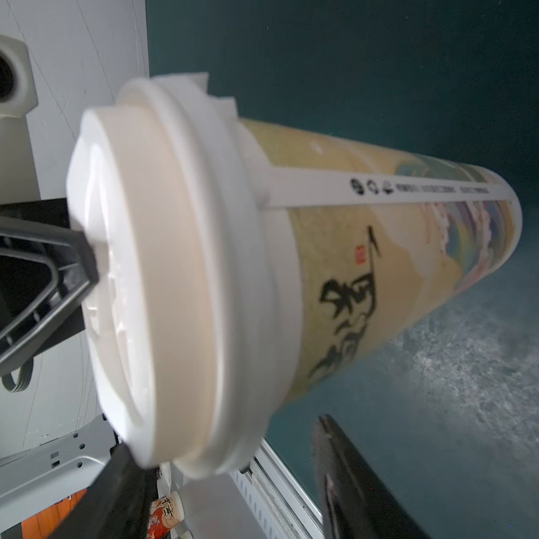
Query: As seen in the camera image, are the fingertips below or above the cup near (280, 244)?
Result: In the camera image, the fingertips are below the cup near (280, 244).
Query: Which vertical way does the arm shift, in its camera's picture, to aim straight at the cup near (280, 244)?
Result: The gripper should go up.
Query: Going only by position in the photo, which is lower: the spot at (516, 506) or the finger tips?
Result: The spot at (516, 506) is lower in the photo.
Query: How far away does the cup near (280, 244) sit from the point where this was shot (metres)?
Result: It's about 0.055m away.
